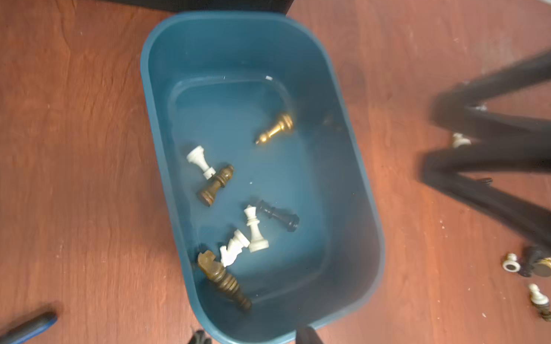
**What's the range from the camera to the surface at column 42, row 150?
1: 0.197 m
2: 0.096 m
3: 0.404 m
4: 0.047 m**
1: 0.197 m

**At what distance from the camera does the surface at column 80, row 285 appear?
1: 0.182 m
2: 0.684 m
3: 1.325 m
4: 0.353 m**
1: 0.182 m

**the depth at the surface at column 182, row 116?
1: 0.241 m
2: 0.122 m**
1: 0.241 m

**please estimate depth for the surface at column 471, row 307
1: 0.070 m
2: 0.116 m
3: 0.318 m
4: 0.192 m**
3: 0.318 m

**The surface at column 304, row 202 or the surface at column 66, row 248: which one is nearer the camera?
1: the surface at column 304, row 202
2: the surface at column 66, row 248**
2: the surface at column 66, row 248

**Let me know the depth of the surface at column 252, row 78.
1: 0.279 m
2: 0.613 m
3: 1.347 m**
1: 0.279 m

